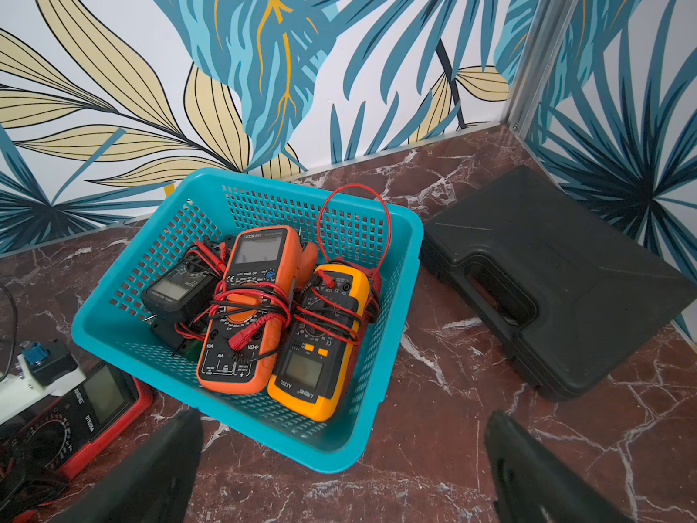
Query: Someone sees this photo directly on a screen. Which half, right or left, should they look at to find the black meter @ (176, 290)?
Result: Left.
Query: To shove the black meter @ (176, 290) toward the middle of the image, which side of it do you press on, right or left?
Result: Left.
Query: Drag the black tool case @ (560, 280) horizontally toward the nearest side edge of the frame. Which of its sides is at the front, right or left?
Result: Right.
